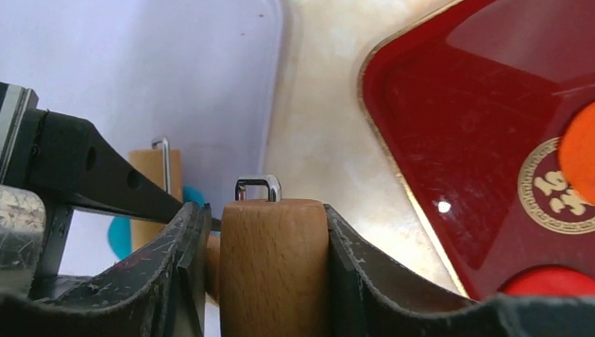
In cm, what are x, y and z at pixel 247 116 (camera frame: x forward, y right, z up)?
(25.5, -3.1, 3.3)

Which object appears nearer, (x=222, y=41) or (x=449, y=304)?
(x=449, y=304)

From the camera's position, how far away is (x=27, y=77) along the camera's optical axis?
10.72 inches

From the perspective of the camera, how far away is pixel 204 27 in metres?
0.25

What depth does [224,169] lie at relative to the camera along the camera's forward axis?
25.9cm

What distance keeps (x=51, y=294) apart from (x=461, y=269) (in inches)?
8.23

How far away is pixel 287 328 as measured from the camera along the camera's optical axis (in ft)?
0.34

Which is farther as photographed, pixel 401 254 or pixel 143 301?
pixel 401 254

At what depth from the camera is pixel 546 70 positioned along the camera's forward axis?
0.759ft

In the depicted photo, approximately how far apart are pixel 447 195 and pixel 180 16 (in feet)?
0.65

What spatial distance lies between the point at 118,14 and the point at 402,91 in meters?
0.19

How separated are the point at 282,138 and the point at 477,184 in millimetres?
117

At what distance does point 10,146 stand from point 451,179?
21.6cm

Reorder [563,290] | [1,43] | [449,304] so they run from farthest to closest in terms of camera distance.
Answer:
1. [1,43]
2. [563,290]
3. [449,304]

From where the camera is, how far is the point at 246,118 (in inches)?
10.04

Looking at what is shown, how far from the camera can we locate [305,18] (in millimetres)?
247

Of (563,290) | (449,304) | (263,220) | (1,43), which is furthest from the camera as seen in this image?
(1,43)

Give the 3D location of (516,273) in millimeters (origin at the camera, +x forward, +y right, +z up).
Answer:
(241, 125, -60)

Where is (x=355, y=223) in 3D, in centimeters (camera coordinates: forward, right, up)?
(25.3, 3.5, -3.3)

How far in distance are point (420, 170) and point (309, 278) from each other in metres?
0.16

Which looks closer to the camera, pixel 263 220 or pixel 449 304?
pixel 449 304

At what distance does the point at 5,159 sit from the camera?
104mm

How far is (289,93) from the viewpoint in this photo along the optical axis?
252 mm
